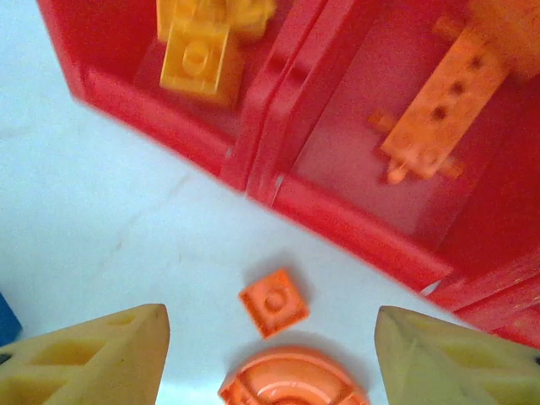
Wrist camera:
The red-orange brick at (x=434, y=110) is, relative to the gripper in this image, on the right.
Taking the red-orange brick at (x=434, y=110) as reference, the small red-orange square lego at (x=274, y=302) appears on the left side in the photo.
Toward the red tray at (x=354, y=228), the small red-orange square lego at (x=274, y=302) must move in the image in this vertical direction: up.
In this shot, the vertical image direction of the red-orange brick at (x=434, y=110) with respect to the red tray at (x=354, y=228) is up.
To be horizontally centred in the photo, the red tray at (x=354, y=228) would need to move left.
